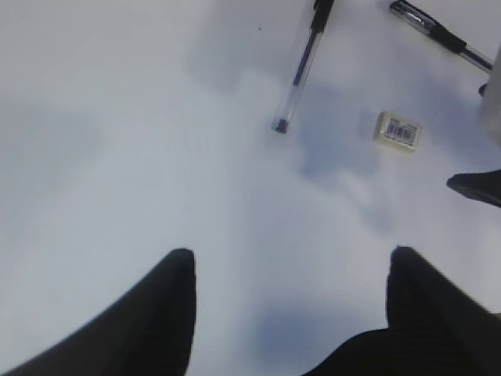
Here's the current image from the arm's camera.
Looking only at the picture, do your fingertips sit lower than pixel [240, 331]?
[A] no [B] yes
A
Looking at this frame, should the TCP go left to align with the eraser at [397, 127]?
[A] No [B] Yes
A
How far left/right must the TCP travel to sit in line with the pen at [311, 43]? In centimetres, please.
1.7 cm to the right
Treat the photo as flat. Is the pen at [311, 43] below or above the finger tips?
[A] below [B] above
B
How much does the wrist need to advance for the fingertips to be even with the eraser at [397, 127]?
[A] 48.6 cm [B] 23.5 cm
B
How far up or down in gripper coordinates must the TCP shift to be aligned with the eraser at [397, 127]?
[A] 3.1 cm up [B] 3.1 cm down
B
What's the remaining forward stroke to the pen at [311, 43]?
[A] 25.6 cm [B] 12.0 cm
A
